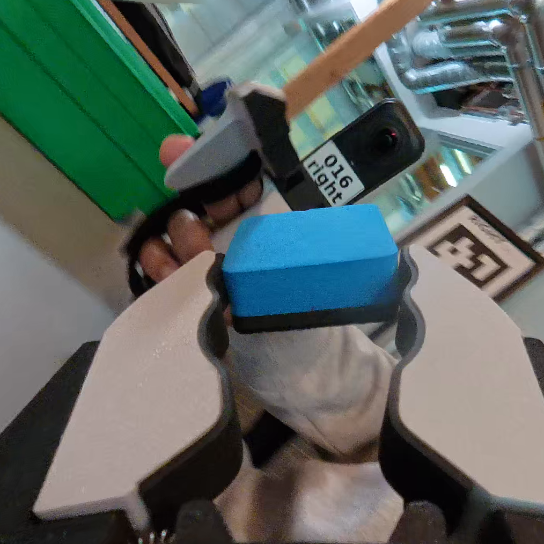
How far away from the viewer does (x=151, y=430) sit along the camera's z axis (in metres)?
0.07

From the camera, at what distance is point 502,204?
3.16 meters

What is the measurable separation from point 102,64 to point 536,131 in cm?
315.9

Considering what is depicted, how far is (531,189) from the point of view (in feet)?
10.33

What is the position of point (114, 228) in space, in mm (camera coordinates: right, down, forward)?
(-133, -36, 396)

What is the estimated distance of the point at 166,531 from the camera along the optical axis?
0.07 metres

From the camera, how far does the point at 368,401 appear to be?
40.0 centimetres

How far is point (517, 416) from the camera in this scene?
0.225 ft

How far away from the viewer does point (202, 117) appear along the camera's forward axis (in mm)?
1992

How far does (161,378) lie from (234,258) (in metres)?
0.05

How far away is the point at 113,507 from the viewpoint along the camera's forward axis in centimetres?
6.3

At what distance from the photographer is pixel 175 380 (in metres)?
0.08

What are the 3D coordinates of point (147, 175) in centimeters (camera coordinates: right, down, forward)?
(-10.3, -8.2, 39.0)

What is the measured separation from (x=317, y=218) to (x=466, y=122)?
431.8cm

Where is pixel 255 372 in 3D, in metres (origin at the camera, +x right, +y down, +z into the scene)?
(-0.011, 0.090, 0.383)
